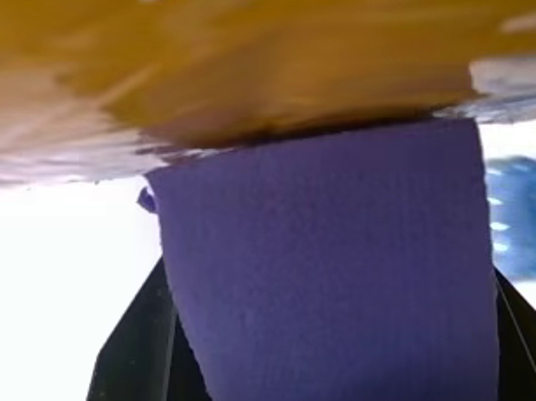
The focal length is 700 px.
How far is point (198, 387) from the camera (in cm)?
6.3
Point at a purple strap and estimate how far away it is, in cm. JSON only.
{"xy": [330, 258], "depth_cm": 5.9}
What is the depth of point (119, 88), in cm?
5.4
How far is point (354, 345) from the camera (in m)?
0.060
